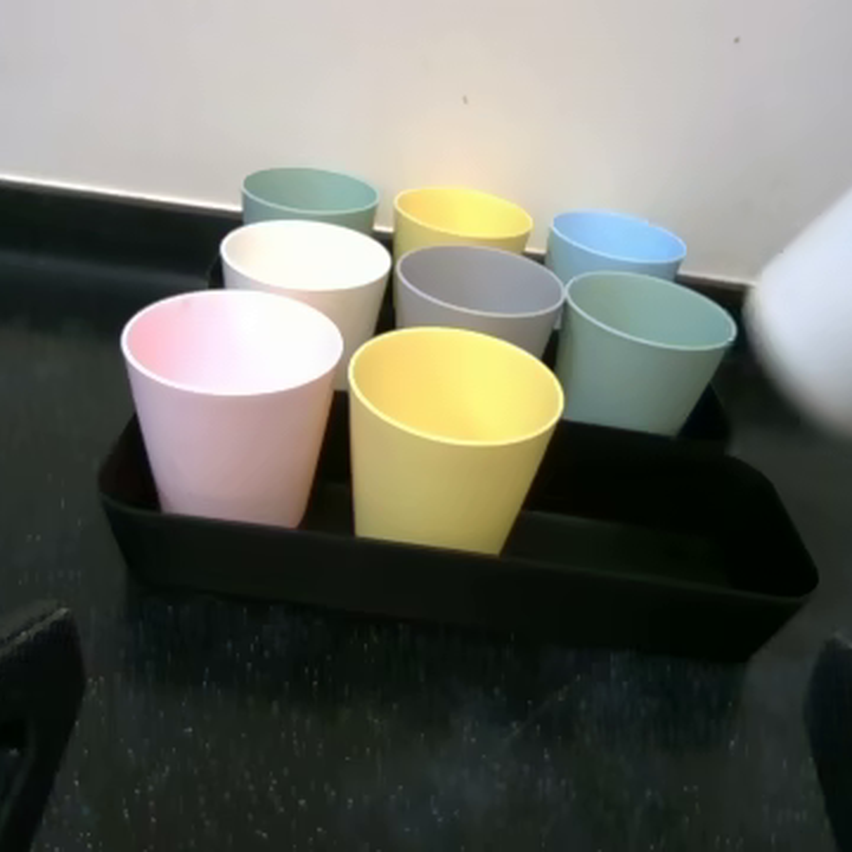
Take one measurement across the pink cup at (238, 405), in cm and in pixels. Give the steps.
True span ≈ 6.8 cm
Edges: (133, 393), (326, 416)
Span in pixels = √((326 - 133)² + (416 - 393)²) = 194 px
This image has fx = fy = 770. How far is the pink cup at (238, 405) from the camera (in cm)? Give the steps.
Distance = focal length · true span / span in pixels = 770 · 6.8 / 194 = 27.0 cm
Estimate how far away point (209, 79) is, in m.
0.47
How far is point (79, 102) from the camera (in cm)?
48.5
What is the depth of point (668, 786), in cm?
25.2
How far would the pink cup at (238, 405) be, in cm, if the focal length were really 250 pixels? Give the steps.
Distance = focal length · true span / span in pixels = 250 · 6.8 / 194 = 8.8 cm
